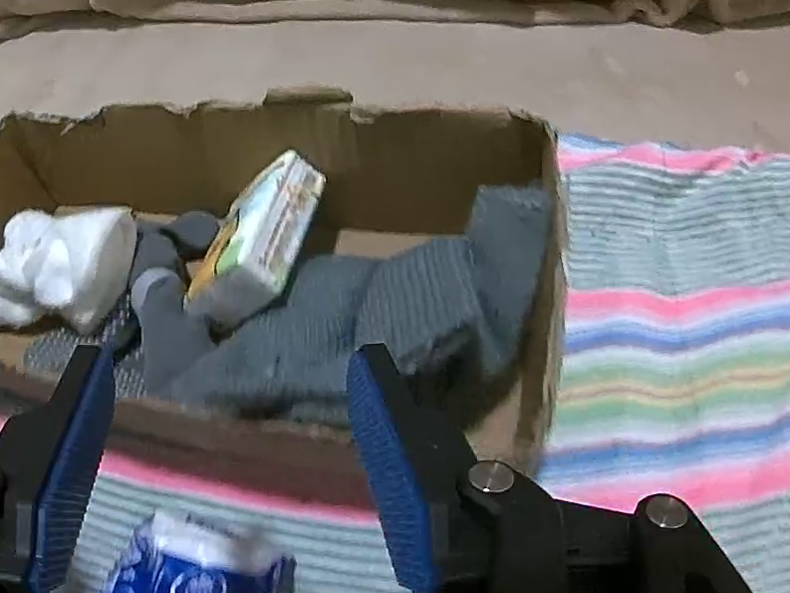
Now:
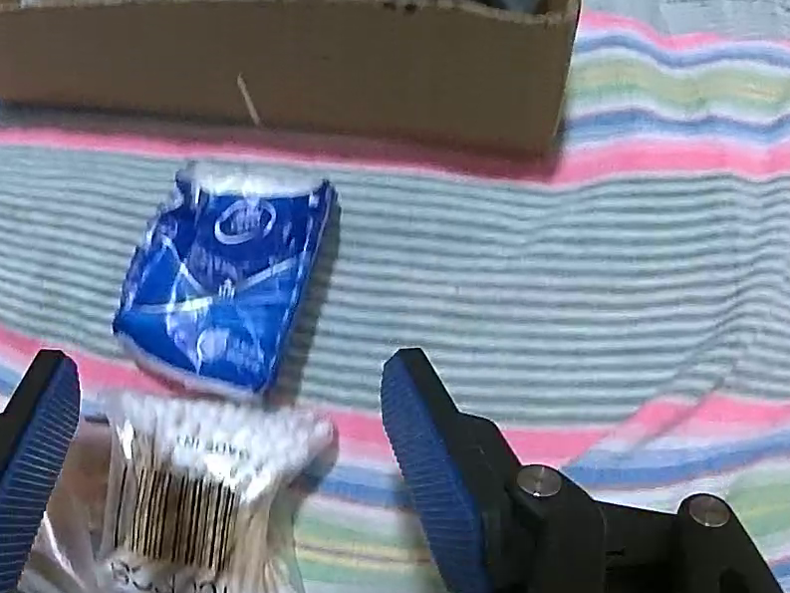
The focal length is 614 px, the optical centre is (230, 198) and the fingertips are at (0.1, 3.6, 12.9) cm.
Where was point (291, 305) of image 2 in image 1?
out of view
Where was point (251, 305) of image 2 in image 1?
out of view
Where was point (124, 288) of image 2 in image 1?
out of view
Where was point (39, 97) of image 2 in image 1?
[9, 387]
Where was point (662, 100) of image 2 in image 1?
[652, 415]
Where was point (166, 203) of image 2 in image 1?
[127, 554]
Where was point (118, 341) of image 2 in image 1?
out of view
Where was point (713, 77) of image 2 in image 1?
[714, 367]
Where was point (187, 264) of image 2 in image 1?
out of view
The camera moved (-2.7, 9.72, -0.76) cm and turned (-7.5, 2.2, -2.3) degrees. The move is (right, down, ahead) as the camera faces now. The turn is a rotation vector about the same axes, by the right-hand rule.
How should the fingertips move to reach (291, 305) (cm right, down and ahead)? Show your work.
Same point in image 1: out of view, so can't triangulate
Depth by eye: about 17.8 cm
Right of the camera = (x - centre x) * depth / focal length = (291 - 230) * 17.8 / 614 = 1.8 cm
Down from the camera = (y - centre y) * depth / focal length = (305 - 198) * 17.8 / 614 = 3.1 cm
From the fingertips = (right, down, depth) - fingertips = (1.8, 3.1, 17.8) - (0.1, 3.6, 12.9) = (1.7, -0.5, 4.9) cm
Would closing now pinch that exact spot? no
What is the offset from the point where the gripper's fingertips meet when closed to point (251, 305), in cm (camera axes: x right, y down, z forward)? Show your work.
Same point in image 1: out of view, so can't triangulate
Depth by eye: about 18.2 cm
Right of the camera = (x - centre x) * depth / focal length = (251 - 230) * 18.2 / 614 = 0.6 cm
Down from the camera = (y - centre y) * depth / focal length = (305 - 198) * 18.2 / 614 = 3.2 cm
From the fingertips = (right, down, depth) - fingertips = (0.6, 3.2, 18.2) - (0.1, 3.6, 12.9) = (0.5, -0.4, 5.3) cm
Would closing now pinch that exact spot? no
